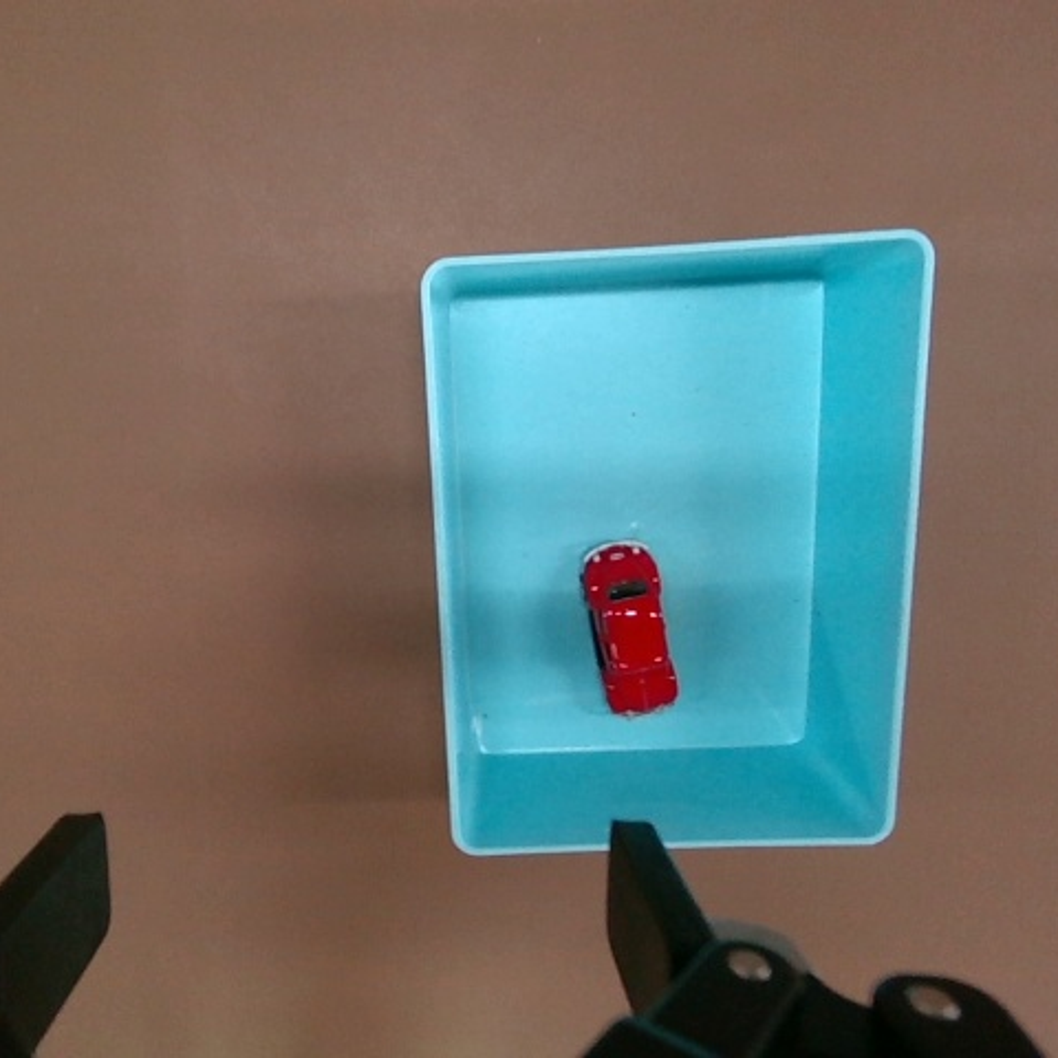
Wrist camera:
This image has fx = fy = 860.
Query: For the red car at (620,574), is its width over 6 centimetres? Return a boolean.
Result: false
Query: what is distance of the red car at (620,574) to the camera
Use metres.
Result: 0.511 metres
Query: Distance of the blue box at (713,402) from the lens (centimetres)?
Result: 51.4 centimetres
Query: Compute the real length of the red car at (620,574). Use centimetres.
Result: 10.4 centimetres
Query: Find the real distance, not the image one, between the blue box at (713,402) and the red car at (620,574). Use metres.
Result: 0.118 metres
